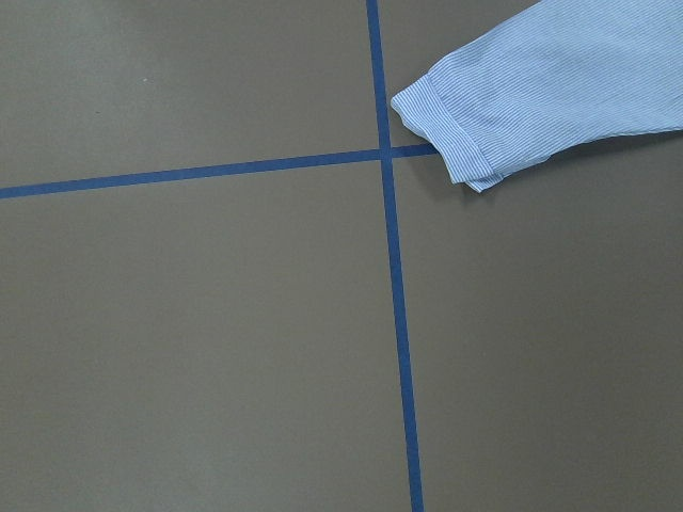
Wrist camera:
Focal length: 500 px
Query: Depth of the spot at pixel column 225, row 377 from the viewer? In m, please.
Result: 0.436 meters
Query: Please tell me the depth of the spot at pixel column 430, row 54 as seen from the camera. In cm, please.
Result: 44.3 centimeters
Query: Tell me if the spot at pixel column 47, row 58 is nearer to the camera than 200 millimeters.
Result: No
